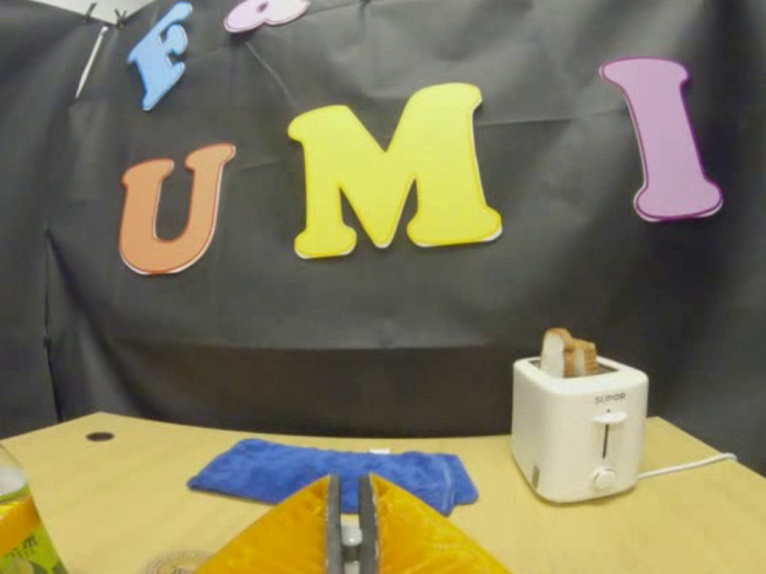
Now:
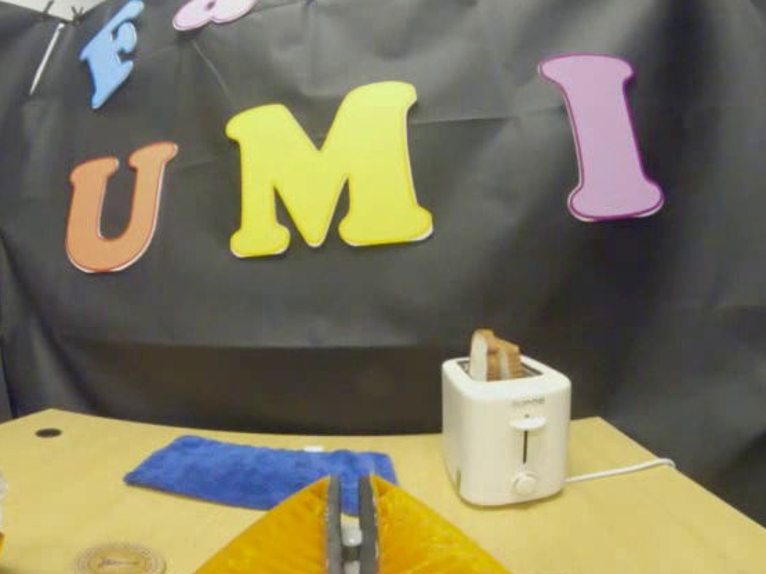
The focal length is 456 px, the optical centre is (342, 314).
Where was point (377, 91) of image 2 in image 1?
[442, 93]
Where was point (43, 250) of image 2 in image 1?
[94, 252]
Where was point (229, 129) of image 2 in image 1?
[291, 130]
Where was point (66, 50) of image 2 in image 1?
[112, 52]
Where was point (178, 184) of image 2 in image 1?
[238, 185]
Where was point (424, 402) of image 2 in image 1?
[493, 402]
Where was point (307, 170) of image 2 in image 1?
[373, 171]
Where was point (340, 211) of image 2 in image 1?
[408, 212]
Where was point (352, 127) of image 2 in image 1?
[418, 128]
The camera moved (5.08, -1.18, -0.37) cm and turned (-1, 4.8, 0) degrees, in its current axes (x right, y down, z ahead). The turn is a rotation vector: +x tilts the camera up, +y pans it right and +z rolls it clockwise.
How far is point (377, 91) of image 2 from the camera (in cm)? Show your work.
In image 1: (442, 93)
Lens distortion: too large to triangulate
Depth by eye ~ 69.0 cm
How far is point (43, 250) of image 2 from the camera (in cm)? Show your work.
In image 1: (94, 252)
Lens distortion: too large to triangulate
Depth by eye ~ 93.0 cm
